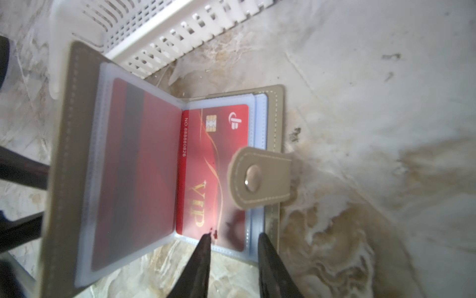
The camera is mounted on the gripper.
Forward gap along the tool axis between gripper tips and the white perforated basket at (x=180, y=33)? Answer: 7.2 cm
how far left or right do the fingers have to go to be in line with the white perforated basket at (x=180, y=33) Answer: left 3.9 cm
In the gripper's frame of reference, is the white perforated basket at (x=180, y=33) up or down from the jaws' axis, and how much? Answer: up 10.2 cm
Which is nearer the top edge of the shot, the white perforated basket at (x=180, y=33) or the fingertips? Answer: the white perforated basket at (x=180, y=33)
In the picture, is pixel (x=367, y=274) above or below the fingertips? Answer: below
